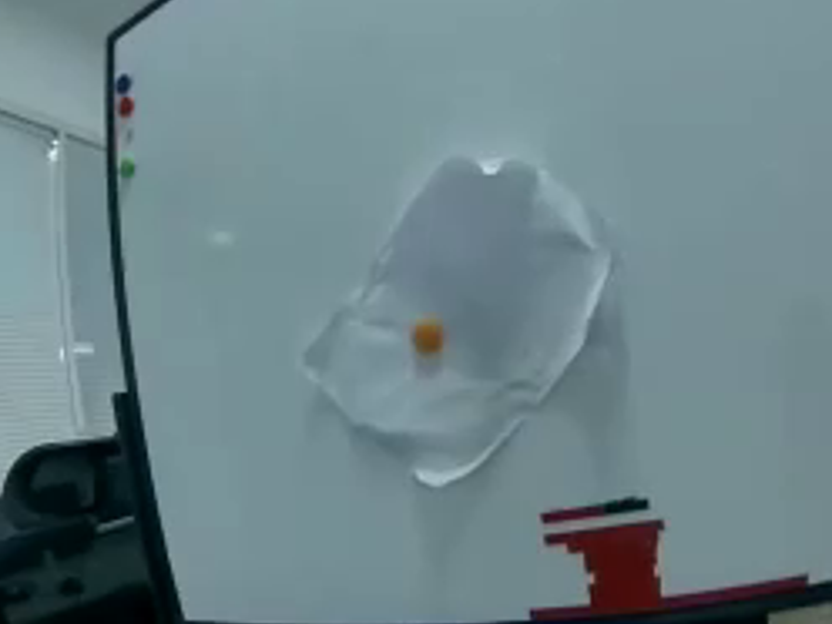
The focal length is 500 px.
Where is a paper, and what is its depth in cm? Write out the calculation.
Location: (464, 313)
Edge pixels: (373, 440), (562, 188)
Apparent size = √((562 - 373)² + (440 - 188)²) = 315 px
Real size ≈ 29.3 cm
Depth = focal length · real size / apparent size = 500 · 29.3 / 315 = 46.5 cm
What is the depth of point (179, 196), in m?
0.590
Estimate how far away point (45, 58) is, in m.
1.778
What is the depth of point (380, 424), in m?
0.492
